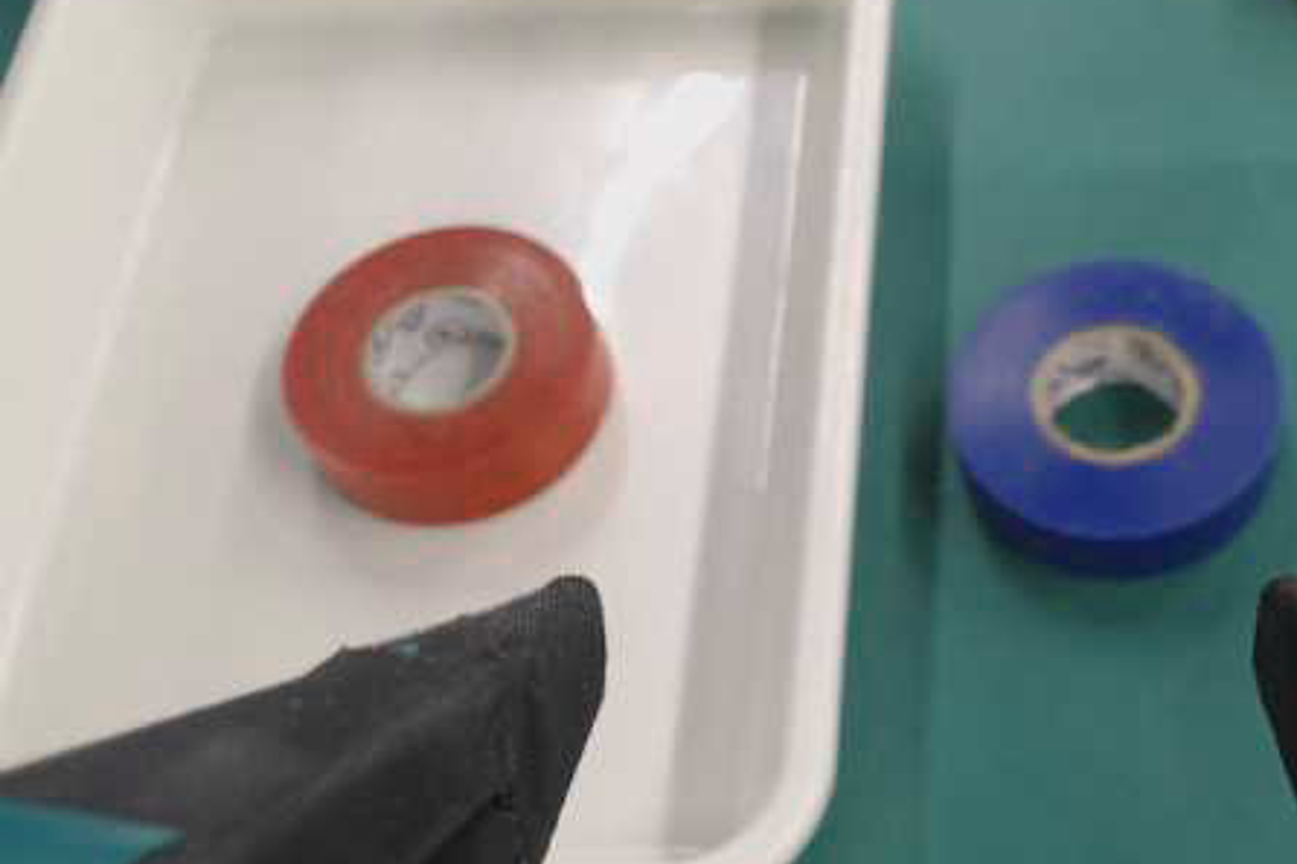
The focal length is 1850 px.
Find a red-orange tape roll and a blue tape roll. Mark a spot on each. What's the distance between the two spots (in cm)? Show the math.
Red-orange tape roll: at (449, 373), depth ≈ 44.7 cm
Blue tape roll: at (1147, 507), depth ≈ 39.8 cm
Gap across the image ≈ 16.6 cm
Depth gap = 44.7 - 39.8 = 4.9 cm
Total distance = sqrt(gap across the image^2 + depth gap^2) = sqrt(16.6^2 + 4.9^2) = 17.3 cm
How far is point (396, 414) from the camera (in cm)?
42.0
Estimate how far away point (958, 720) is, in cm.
39.8
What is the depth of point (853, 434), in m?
0.388
